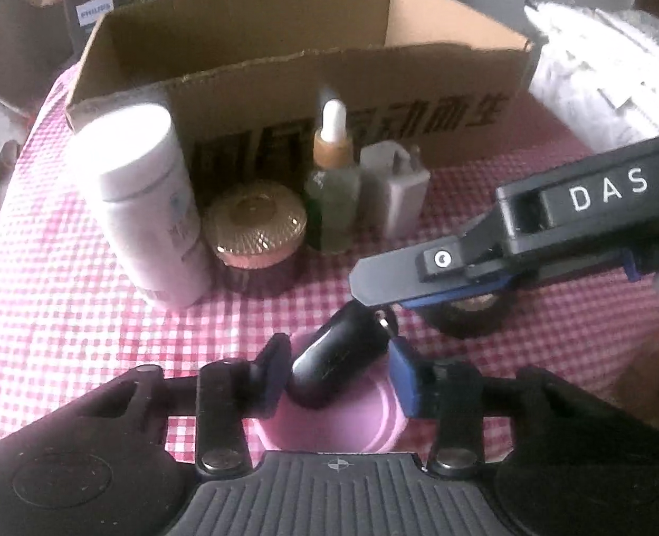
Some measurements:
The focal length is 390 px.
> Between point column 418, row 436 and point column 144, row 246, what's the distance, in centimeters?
It's about 14.6 centimeters.
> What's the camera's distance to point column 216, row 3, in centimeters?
About 28.8 centimeters.
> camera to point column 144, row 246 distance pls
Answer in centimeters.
Maybe 16.0 centimeters.
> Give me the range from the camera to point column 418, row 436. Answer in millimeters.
About 160 millimeters from the camera.
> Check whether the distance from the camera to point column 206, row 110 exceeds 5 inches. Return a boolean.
true
